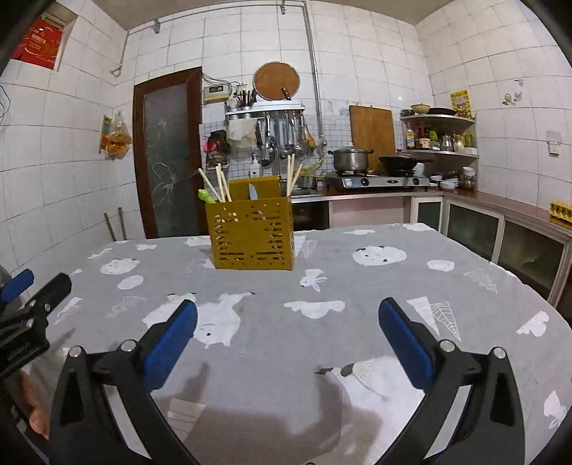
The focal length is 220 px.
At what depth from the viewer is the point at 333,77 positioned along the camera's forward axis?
148.3 centimetres

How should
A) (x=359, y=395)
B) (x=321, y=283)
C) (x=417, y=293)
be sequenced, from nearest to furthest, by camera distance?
(x=359, y=395) < (x=417, y=293) < (x=321, y=283)

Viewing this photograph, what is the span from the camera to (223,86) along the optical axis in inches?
54.20

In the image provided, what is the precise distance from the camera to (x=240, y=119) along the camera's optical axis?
1381 millimetres

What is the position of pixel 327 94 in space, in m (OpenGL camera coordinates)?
(0.332, 1.153, -1.524)

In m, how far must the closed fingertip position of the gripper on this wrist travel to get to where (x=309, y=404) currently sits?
0.11

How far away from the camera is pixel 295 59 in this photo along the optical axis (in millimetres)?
1402

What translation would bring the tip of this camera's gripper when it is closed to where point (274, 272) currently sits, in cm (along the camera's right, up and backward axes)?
(-2.2, -2.9, -25.6)

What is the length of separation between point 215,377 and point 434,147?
208.7 cm

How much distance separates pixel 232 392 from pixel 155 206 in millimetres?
1855

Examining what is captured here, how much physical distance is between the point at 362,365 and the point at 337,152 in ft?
4.49

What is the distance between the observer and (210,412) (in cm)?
13.2

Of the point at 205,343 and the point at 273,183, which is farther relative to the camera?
the point at 273,183

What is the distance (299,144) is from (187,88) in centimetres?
105.0

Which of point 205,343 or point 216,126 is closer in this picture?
point 205,343

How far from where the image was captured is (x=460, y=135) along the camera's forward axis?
1.34 meters

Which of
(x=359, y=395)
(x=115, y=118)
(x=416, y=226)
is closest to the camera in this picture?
(x=359, y=395)

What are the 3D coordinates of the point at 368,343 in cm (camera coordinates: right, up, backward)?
(8.7, -11.6, -20.3)

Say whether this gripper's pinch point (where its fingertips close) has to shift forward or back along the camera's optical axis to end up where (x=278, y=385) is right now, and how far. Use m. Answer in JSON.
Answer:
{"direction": "forward", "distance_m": 0.037}

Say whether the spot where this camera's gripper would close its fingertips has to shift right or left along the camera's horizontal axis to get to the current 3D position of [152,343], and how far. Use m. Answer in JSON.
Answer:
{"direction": "left", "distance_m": 0.053}

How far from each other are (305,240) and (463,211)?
1.30m

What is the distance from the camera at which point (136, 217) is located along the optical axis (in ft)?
5.27

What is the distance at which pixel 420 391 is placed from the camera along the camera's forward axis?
0.13m

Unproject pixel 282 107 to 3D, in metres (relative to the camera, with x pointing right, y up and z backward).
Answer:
(-0.028, 0.955, -1.460)

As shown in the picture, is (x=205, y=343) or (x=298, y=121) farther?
(x=298, y=121)

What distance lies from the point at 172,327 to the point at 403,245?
1.569 ft

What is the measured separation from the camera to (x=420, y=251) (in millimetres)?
404
